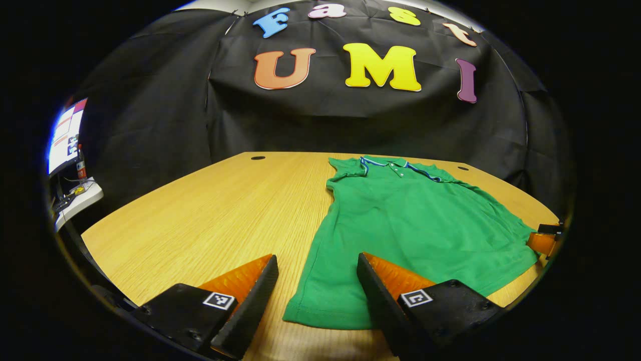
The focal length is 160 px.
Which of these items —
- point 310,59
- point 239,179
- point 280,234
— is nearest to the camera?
point 280,234

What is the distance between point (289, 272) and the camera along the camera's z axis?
136 millimetres

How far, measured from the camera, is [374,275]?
93 millimetres

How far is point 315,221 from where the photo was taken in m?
0.220

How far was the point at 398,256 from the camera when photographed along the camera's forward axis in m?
0.148

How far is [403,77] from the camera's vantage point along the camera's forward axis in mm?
496

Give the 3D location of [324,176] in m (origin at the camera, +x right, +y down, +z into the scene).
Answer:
(0.011, -0.016, 0.394)

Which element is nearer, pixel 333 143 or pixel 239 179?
pixel 239 179

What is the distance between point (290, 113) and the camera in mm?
635

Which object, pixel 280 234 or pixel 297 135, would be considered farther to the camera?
pixel 297 135

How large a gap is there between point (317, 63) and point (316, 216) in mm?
706

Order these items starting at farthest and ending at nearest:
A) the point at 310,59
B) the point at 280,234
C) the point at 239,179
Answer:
the point at 310,59 → the point at 239,179 → the point at 280,234

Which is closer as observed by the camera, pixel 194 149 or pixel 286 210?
pixel 286 210

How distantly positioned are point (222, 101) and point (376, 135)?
781 millimetres

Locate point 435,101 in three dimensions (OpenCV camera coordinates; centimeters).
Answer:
(54.2, -42.8, 51.7)

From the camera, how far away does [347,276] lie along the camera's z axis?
127mm

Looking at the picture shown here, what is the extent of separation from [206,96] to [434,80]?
3.839ft

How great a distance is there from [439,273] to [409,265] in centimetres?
4.0

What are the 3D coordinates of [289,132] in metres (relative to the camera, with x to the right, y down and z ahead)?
(-0.135, -0.251, 0.674)

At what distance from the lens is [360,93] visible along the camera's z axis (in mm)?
568

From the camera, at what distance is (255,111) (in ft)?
2.105

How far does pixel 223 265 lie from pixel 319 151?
2.069 ft

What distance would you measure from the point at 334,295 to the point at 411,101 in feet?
2.578
